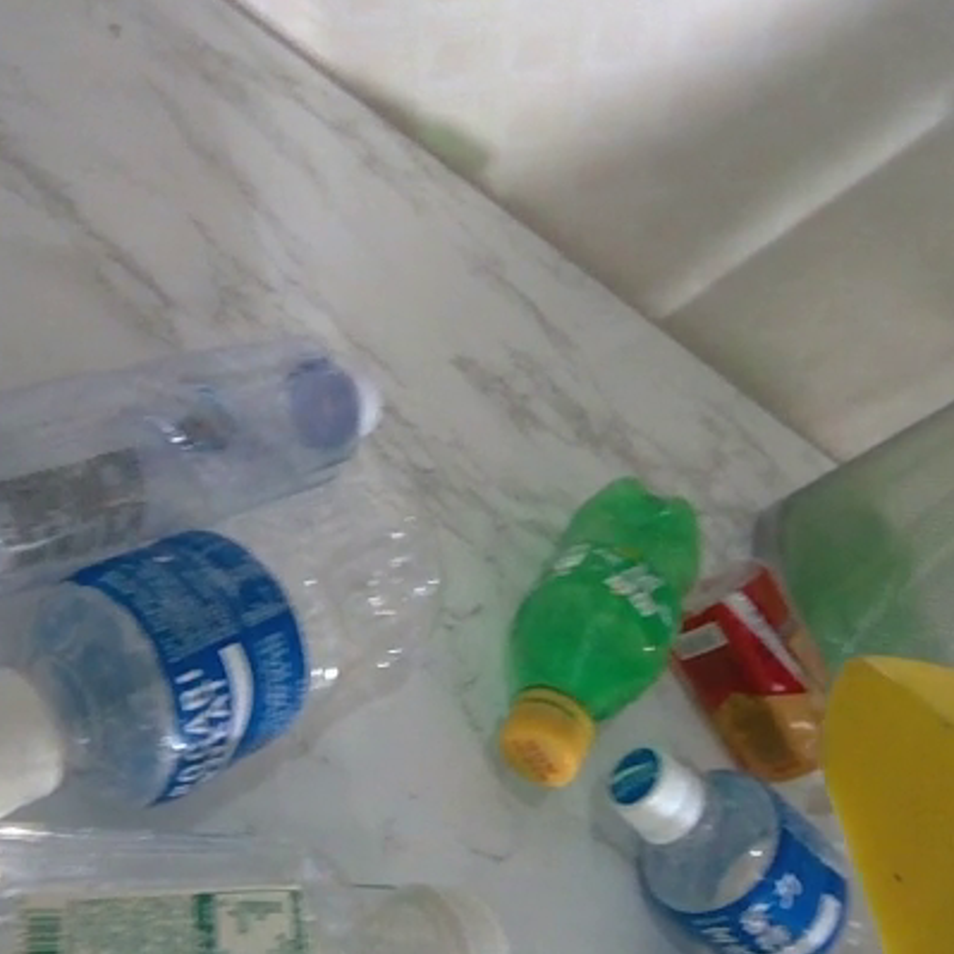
**Which way does the red-labelled bottle at (742, 677) have to go in the picture to reach the small blue-labelled bottle at (730, 857)? Up or down?**
Down.

**Which direction in the image, down or up, should the small blue-labelled bottle at (730, 857) be moved toward the green bottle at (608, 615)?**
Up.

**To place the red-labelled bottle at (742, 677) at the horizontal centre of the image, should we move it left or right?**
Left.

**Would the robot find the red-labelled bottle at (742, 677) too wide for its fingers, which open to 4.3 in?**
No.

**Which horizontal direction should the small blue-labelled bottle at (730, 857) be moved so that it is in the centre of the image, not off to one side?**
Left.

